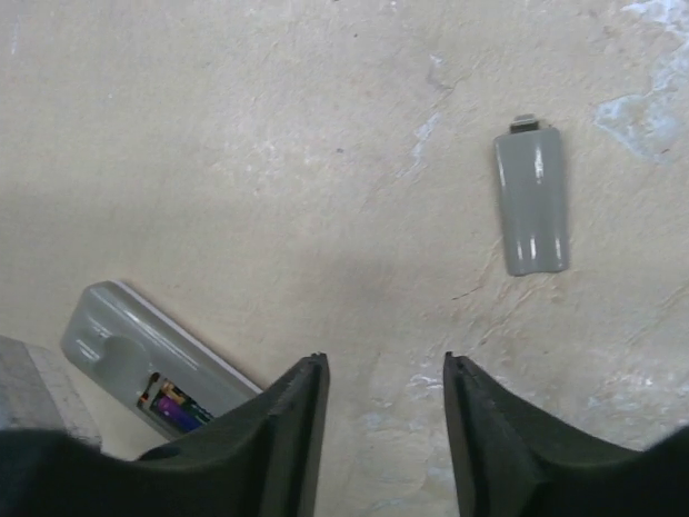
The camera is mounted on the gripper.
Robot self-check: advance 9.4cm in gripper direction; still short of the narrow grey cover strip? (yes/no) No.
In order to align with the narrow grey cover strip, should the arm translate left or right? Right.
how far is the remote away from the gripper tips 13.9cm.
